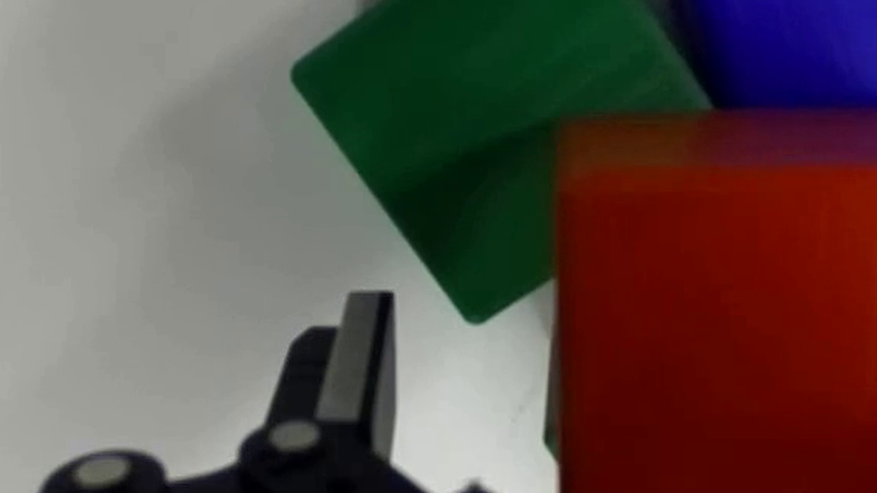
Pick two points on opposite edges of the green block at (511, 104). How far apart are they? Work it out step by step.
Actual span ≈ 4.9 cm
Endpoints: (378, 203), (645, 6)
Span in pixels = sqrt((645 - 378)^2 + (203 - 6)^2) = 332 px
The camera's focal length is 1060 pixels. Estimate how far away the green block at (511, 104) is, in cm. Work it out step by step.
Depth = focal length * actual span / span in pixels = 1060 * 4.9 / 332 = 15.6 cm
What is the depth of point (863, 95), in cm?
15.1
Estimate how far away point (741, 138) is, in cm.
12.5
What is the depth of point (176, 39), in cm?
21.1
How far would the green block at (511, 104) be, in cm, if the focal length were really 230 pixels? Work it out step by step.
Depth = focal length * actual span / span in pixels = 230 * 4.9 / 332 = 3.4 cm
